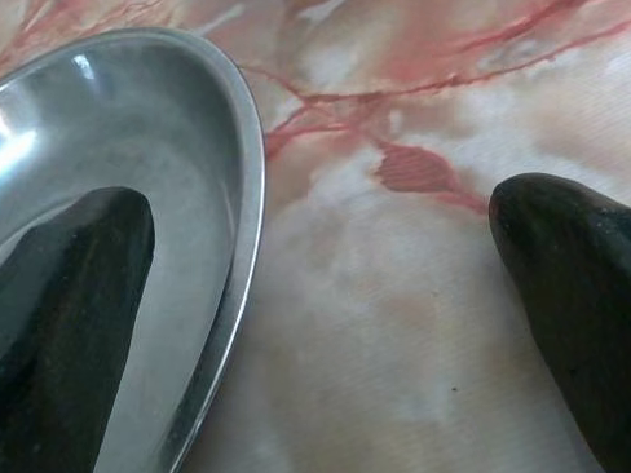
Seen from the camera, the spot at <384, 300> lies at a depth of 11 cm.
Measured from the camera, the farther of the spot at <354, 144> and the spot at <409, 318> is the spot at <354, 144>.
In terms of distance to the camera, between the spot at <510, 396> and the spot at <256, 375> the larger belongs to the spot at <256, 375>.
